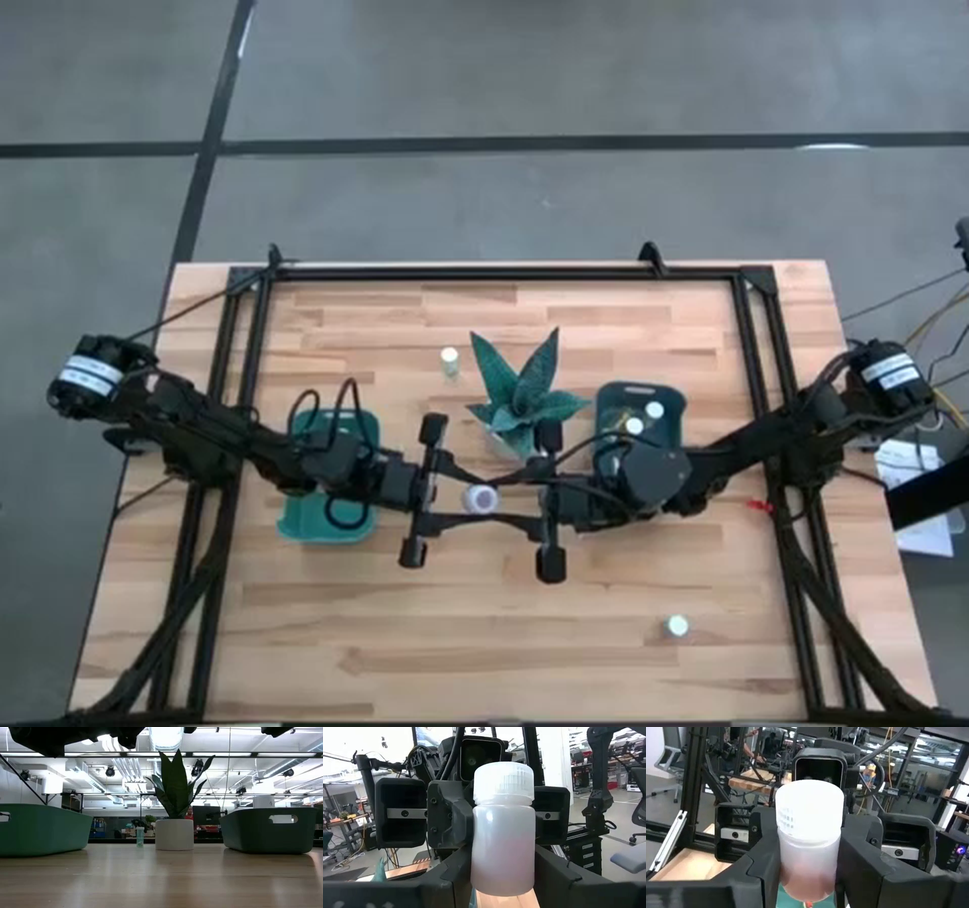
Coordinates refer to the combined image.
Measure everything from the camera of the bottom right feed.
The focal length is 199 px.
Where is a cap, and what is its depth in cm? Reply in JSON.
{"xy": [809, 810], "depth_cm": 7.9}
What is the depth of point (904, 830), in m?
0.17
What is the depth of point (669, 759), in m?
2.72
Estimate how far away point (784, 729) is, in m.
4.39
